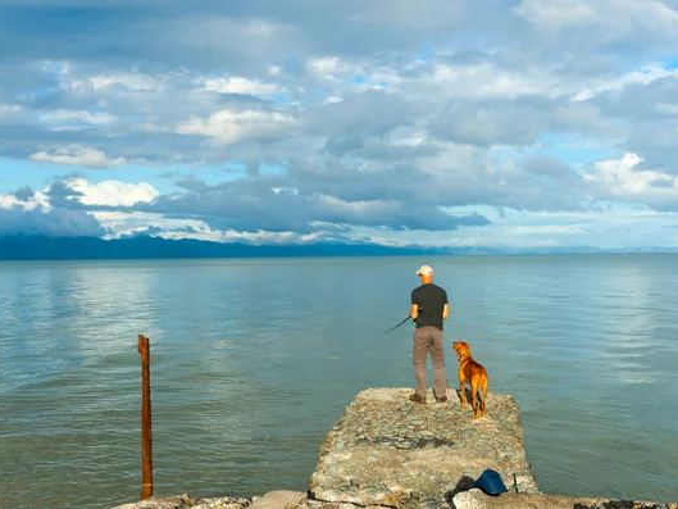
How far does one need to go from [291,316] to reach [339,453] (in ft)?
139

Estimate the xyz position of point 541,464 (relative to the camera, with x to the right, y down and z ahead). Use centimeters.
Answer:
(546, 567, 1647)

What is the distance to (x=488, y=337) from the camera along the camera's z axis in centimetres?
3954

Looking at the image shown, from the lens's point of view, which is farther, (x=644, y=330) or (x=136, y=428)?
(x=644, y=330)

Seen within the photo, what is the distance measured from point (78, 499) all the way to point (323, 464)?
691 cm

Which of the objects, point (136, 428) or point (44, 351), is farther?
point (44, 351)

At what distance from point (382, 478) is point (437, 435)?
2.37 meters

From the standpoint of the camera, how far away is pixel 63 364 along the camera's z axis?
31235 millimetres

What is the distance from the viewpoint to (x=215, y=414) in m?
21.5

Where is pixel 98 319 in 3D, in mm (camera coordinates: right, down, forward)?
(-20233, 5501, 51323)

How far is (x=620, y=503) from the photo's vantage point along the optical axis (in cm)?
957

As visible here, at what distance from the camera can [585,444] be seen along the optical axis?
59.3ft

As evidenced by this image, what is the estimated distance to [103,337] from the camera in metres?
40.5

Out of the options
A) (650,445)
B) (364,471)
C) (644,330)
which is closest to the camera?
(364,471)

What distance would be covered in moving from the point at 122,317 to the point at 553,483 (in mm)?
45483

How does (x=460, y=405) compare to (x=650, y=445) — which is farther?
(x=650, y=445)

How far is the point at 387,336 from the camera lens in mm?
40189

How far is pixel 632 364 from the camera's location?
30.4 meters

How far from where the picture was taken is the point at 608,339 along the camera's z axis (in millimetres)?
38671

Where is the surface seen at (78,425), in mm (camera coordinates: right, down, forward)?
(-8570, 5620, 20131)

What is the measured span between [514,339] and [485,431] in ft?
89.1

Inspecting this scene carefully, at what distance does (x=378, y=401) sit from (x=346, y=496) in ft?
17.0

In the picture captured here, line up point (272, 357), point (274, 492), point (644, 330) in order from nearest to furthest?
point (274, 492) → point (272, 357) → point (644, 330)
